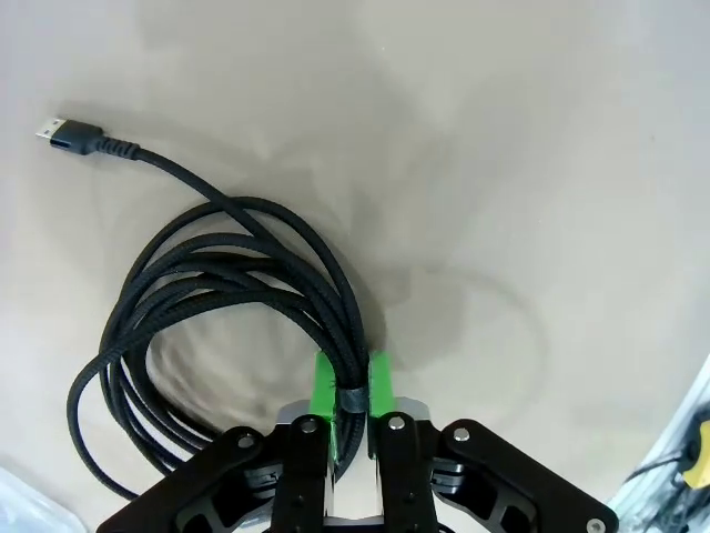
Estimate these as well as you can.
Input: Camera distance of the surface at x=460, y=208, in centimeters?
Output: 13.3 centimeters
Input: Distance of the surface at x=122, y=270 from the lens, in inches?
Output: 6.1 inches
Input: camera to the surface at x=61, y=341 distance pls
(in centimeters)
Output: 17.6 centimeters
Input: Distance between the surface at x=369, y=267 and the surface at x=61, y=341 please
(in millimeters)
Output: 171 millimeters
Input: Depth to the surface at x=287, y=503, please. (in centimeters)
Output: 7.7 centimeters
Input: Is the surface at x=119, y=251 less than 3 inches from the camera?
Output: no
